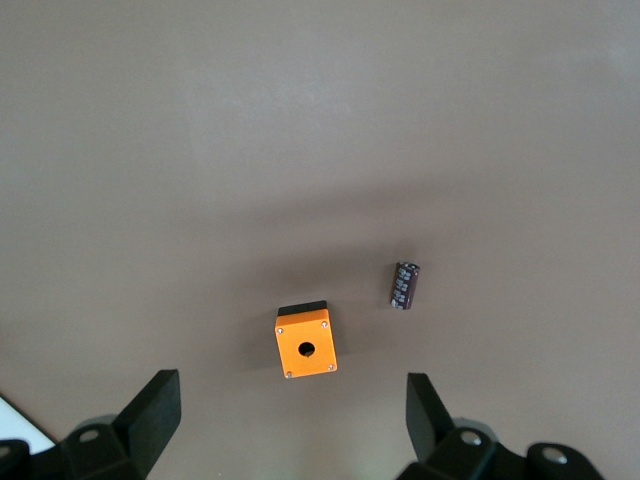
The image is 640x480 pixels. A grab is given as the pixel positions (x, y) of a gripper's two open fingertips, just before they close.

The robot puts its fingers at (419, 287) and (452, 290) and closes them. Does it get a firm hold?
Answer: No

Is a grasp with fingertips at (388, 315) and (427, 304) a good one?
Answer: No

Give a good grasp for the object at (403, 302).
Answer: [[386, 280], [418, 286]]

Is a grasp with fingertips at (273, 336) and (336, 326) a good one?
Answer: Yes

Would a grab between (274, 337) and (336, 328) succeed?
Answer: Yes

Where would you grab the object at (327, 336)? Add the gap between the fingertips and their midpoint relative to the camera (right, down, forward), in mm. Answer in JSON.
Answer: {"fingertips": [[274, 343], [338, 332]], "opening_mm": 90, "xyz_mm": [-23, 135, 542]}

